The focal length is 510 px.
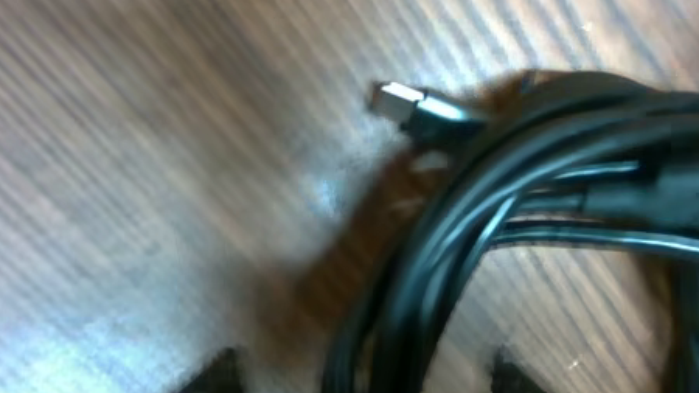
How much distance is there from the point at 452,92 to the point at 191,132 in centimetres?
5.5

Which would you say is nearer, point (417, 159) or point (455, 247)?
point (455, 247)

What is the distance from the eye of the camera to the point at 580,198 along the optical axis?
0.282ft

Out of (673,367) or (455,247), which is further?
(673,367)

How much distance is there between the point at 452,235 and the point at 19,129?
0.084 metres

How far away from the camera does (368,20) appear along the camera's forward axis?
0.104 metres

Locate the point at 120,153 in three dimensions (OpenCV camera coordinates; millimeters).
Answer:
(-45, -9, 102)

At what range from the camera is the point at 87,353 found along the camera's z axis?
10.6 centimetres

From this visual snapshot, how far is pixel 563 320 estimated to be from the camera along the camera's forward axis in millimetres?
119

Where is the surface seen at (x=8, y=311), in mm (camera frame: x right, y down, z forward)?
(-68, 23, 103)

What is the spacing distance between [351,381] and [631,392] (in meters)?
0.082

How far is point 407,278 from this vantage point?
0.271 feet

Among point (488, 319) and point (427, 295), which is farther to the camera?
point (488, 319)

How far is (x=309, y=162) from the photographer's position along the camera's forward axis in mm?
106

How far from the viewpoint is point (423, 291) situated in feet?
0.271

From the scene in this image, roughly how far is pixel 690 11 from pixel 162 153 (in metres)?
0.121

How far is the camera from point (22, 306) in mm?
103

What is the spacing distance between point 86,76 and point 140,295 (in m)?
0.045

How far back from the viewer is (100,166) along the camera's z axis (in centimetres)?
10.2

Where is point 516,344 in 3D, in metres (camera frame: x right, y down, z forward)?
(0.040, 0.035, 0.118)

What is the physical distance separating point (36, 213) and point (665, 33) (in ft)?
0.461
